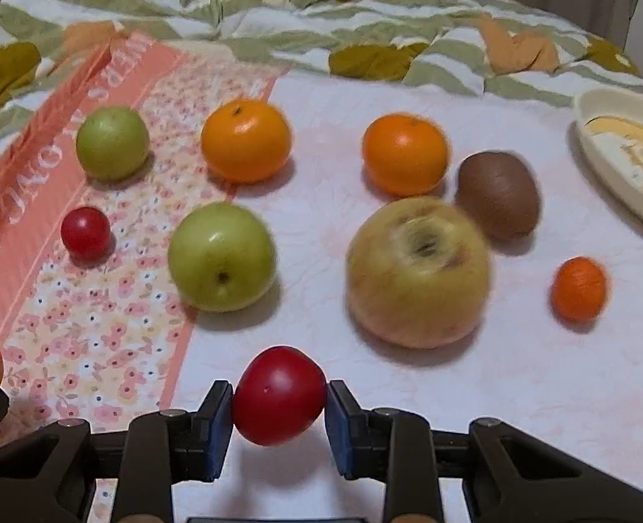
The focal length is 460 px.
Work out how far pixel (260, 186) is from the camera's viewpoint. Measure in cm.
Pixel (260, 186) sits about 29.9 cm away.
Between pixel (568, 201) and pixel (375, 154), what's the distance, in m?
Estimated: 0.153 m.
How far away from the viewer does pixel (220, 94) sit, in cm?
Depth: 37.1 cm.
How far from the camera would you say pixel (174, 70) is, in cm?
The camera is 41.6 cm from pixel (174, 70).
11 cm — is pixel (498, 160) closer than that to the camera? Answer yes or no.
no
